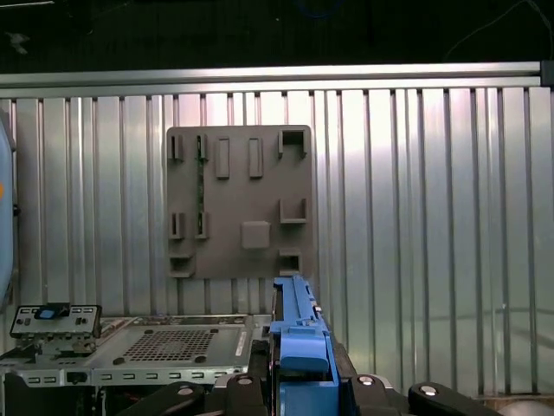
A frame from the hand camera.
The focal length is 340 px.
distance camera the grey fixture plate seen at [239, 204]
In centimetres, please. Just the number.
49
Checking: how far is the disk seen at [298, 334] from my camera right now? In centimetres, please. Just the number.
13
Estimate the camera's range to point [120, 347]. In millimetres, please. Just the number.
376
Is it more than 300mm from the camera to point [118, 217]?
Yes
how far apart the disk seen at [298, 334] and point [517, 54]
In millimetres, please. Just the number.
1658
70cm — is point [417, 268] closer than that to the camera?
Yes
